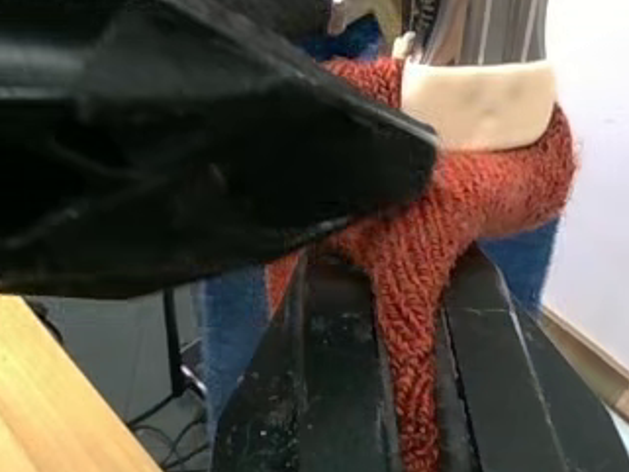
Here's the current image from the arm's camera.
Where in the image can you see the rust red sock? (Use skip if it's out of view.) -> 443,210
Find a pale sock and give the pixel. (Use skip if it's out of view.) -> skip
